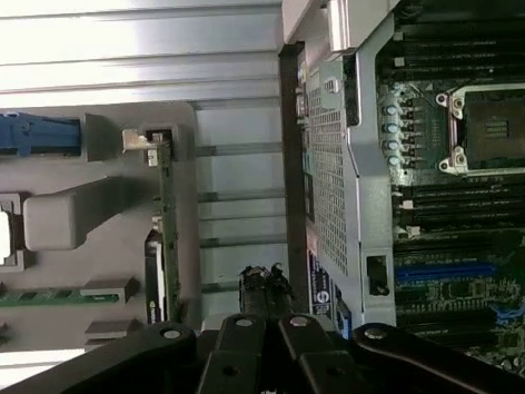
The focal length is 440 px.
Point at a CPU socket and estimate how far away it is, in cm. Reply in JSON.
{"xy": [497, 126], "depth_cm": 36.3}
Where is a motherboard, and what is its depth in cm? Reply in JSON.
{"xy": [491, 104], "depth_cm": 36.3}
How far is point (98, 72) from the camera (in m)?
0.373
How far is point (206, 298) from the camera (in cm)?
38.3
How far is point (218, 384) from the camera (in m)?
0.079
